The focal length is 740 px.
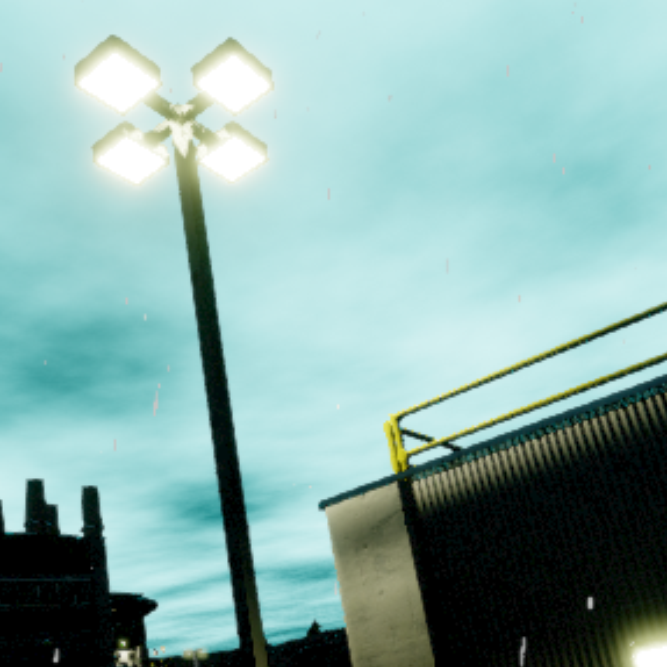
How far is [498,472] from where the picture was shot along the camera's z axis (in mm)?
6846

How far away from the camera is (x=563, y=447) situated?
6538mm

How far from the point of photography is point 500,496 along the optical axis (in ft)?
22.2

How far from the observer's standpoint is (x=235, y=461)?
304 inches

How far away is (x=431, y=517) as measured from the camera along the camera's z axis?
714cm

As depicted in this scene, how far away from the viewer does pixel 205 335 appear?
8323 mm

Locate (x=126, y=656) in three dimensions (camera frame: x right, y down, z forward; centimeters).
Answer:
(-1745, 2805, 6219)

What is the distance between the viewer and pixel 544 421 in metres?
6.45

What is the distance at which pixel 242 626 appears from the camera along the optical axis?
6.92 metres

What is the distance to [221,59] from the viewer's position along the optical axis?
29.4 ft
